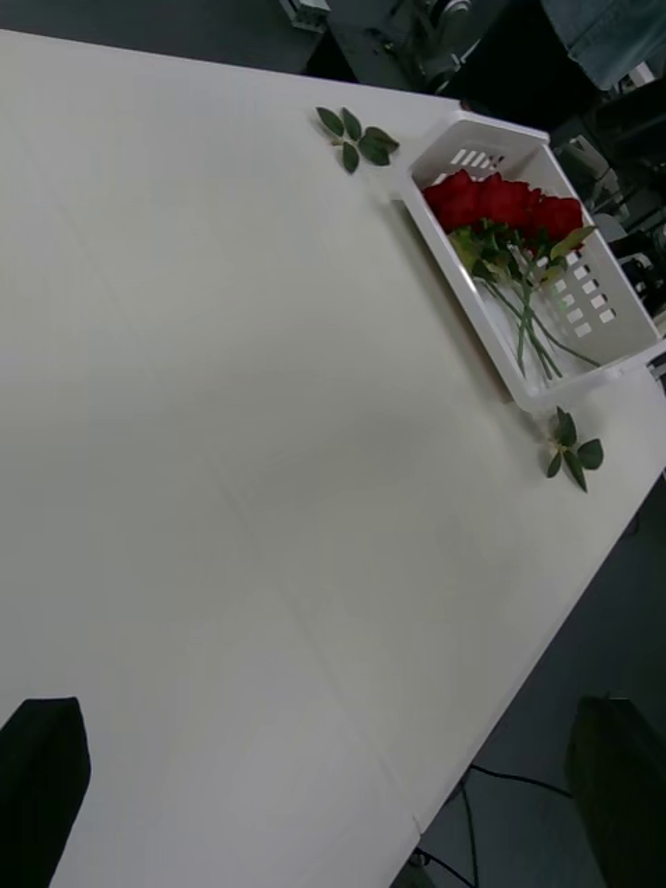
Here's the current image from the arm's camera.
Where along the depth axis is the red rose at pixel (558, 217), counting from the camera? The camera is 73.8 cm from the red rose at pixel (558, 217).
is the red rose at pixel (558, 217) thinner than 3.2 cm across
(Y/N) N
